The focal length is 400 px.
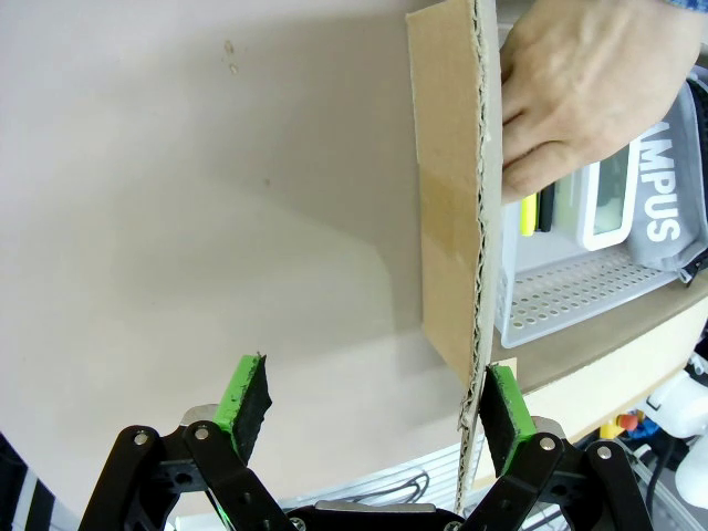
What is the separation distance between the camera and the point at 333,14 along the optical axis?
22.0cm

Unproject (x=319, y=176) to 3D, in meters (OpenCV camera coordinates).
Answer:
(-0.024, -0.063, 0.264)

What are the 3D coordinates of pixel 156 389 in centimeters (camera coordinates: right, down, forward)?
(-16.4, 9.9, 29.6)

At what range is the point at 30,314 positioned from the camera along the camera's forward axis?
23.8 centimetres

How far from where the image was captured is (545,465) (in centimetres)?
8.3

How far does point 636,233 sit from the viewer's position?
12.33 inches

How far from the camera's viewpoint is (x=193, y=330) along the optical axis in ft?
0.930

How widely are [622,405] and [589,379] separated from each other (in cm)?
11.7

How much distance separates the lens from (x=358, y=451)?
39.0cm

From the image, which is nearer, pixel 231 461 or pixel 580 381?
pixel 231 461

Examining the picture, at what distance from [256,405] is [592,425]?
13.89 inches

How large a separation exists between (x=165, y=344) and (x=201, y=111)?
0.174 m

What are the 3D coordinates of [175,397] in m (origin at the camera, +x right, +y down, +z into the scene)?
(-0.150, 0.106, 0.304)

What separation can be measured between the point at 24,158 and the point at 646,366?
1.807 feet

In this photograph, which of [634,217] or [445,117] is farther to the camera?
[634,217]

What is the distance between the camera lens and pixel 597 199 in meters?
0.290

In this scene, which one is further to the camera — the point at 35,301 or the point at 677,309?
the point at 677,309

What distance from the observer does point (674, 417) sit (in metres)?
0.530

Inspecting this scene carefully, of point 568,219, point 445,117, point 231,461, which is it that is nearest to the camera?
point 231,461

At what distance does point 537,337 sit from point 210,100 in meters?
0.289

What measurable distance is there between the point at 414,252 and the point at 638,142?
213mm

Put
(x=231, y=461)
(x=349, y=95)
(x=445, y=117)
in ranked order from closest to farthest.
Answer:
(x=231, y=461) → (x=445, y=117) → (x=349, y=95)

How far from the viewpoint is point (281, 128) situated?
244mm
